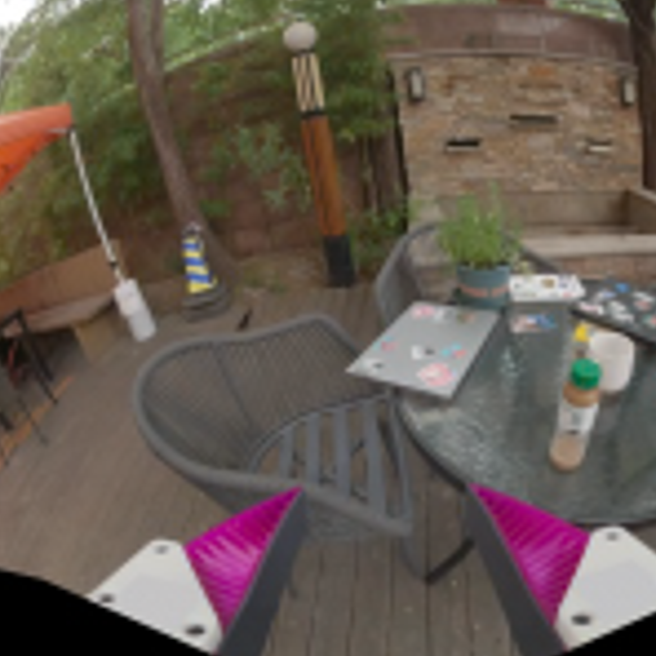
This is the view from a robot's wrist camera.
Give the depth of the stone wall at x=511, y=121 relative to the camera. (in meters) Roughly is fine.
3.0 m
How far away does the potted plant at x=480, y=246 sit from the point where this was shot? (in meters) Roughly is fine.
0.8 m
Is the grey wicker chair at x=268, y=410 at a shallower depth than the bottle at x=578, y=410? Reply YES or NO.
NO
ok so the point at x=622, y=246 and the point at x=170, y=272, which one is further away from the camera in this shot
the point at x=170, y=272
